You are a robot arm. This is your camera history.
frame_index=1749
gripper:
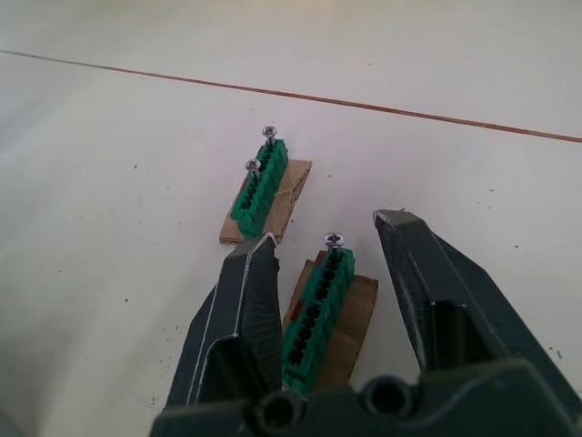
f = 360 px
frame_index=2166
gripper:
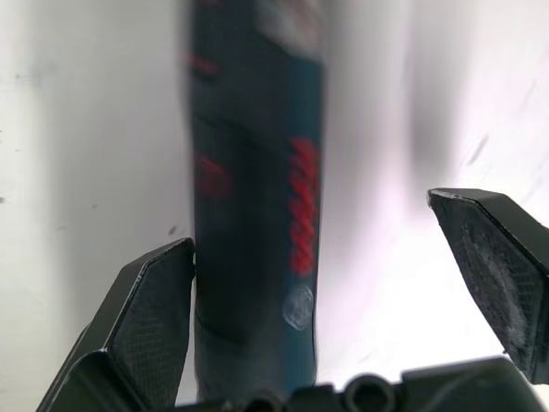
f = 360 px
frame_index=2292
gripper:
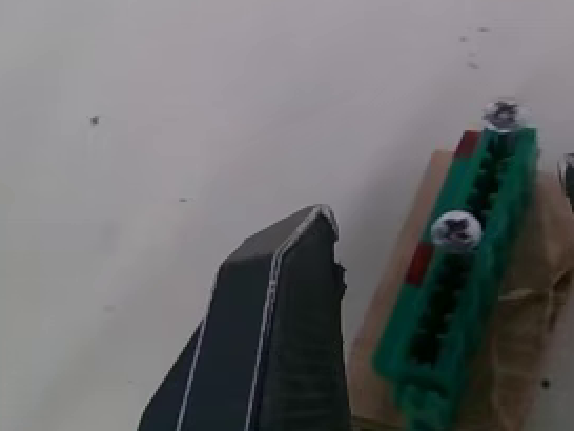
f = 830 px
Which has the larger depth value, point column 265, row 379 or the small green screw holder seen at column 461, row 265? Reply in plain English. The small green screw holder seen at column 461, row 265 sits farther back.
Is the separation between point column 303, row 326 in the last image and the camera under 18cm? Yes.
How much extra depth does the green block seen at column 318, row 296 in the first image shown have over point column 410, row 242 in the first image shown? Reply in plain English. The green block seen at column 318, row 296 in the first image shown is farther by 4cm.
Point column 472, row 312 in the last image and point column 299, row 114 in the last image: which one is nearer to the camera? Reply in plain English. Going with point column 472, row 312 in the last image.
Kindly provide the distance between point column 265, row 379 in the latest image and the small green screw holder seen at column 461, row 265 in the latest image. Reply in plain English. roughly 5cm
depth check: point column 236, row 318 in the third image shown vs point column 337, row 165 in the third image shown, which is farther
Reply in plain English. Point column 337, row 165 in the third image shown is more distant.
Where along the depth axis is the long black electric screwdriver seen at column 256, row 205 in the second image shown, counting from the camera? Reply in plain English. I'd estimate 8cm.
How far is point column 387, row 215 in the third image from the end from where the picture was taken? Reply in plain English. Depth: 9cm.
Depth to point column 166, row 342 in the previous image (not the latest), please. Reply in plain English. Around 8cm.
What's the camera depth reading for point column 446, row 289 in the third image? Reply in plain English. 11cm, roughly.
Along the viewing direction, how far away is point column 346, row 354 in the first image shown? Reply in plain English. Estimated at 11cm.
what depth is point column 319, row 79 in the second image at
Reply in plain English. 9cm, roughly.
